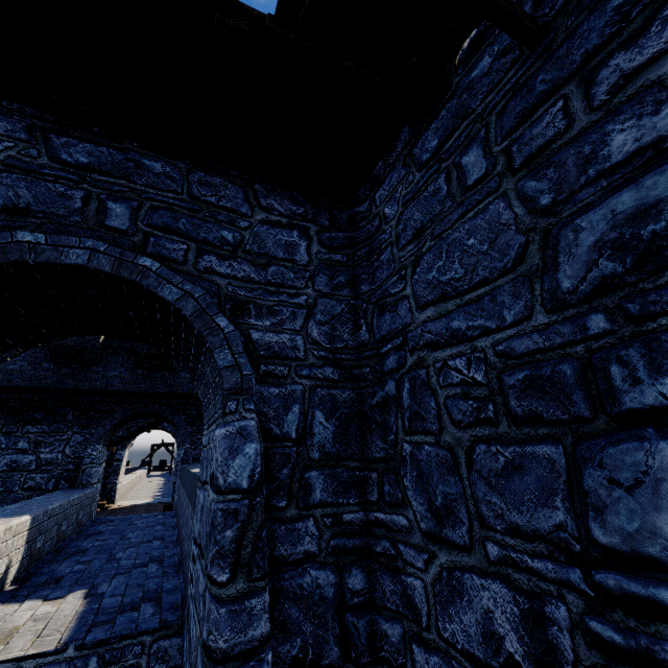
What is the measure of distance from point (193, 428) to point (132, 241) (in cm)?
1203

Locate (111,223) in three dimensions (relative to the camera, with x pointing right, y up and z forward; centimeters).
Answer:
(-226, 112, 339)

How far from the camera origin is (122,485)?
20391 mm

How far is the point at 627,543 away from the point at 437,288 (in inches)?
81.6

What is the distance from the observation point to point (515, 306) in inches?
90.6

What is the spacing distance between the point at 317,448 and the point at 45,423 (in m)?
13.0

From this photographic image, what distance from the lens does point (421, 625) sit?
274 cm

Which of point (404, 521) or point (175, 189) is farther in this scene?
point (175, 189)

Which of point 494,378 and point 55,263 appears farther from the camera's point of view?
point 55,263

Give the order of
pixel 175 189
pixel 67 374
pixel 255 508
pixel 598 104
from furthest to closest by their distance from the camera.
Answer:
pixel 67 374 > pixel 175 189 > pixel 255 508 > pixel 598 104

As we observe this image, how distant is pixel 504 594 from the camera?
6.97 ft

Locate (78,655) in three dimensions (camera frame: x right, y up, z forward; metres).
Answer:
(-2.86, -3.61, 3.74)

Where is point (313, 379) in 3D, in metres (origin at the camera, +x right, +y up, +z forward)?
(-0.23, -0.52, 3.80)

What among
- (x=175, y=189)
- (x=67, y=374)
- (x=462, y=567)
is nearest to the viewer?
(x=462, y=567)

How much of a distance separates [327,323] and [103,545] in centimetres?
860

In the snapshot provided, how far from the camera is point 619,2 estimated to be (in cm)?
192

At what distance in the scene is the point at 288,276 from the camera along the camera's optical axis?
4.09 metres

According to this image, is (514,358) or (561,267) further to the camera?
(514,358)

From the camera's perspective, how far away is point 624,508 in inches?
63.9

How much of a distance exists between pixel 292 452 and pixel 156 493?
26.8m

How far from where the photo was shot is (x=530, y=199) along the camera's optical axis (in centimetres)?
229

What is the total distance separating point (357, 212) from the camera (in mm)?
4617

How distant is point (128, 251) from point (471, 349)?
3.38m
